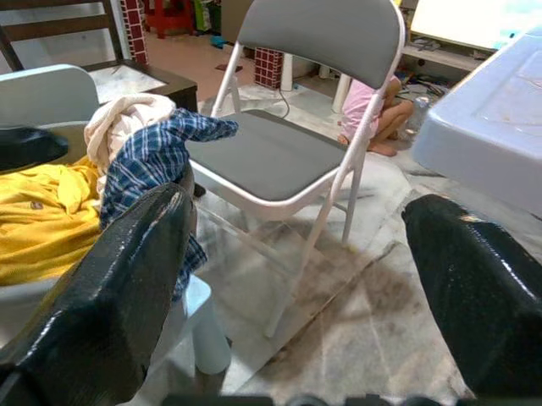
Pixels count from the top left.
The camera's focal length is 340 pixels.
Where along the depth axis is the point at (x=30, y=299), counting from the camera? 306 millimeters.
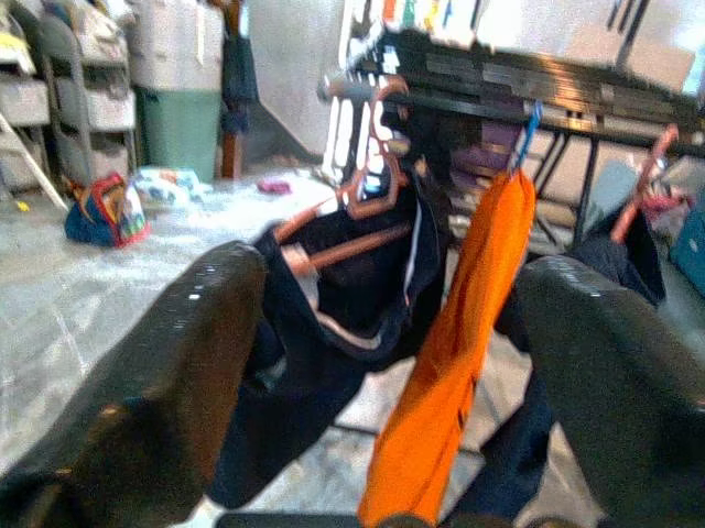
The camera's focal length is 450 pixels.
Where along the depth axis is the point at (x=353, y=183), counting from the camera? 467 millimeters.
